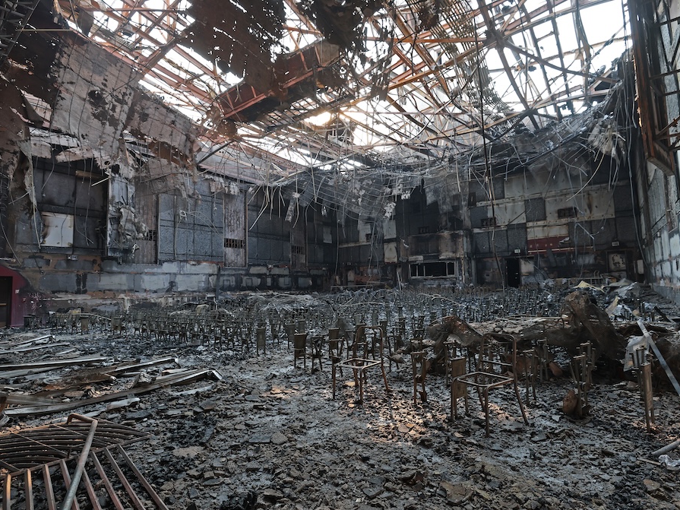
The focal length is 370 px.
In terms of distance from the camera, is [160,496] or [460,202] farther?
[460,202]

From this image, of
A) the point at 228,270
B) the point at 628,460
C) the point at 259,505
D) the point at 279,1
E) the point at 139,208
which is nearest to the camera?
the point at 259,505

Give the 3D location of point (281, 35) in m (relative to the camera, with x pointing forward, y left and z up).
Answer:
(4.62, 0.74, 2.78)

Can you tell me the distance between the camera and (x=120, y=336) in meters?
12.0

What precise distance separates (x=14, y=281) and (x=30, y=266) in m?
0.89

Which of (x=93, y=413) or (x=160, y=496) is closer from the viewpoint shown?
(x=160, y=496)

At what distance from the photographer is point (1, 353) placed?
9.31m

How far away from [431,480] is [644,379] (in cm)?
261

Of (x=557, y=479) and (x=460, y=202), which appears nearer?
(x=557, y=479)

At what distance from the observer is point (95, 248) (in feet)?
61.3

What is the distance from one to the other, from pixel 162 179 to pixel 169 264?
14.4m

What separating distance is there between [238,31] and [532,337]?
21.2ft

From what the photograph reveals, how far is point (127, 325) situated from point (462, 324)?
12744 millimetres

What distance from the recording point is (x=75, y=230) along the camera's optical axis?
59.2 ft

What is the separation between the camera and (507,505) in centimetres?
281

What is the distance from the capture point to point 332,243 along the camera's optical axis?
108ft

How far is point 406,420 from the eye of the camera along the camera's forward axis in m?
4.53

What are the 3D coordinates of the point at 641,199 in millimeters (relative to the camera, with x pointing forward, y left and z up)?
(17889, -14259, 2628)

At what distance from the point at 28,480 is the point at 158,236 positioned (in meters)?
20.5

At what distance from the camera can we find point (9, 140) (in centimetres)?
618

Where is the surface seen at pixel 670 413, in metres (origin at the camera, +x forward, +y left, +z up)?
(4.48, -3.90, -1.88)

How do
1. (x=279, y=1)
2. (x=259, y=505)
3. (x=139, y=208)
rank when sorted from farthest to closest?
(x=139, y=208) → (x=279, y=1) → (x=259, y=505)

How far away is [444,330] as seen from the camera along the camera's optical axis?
6.88 metres
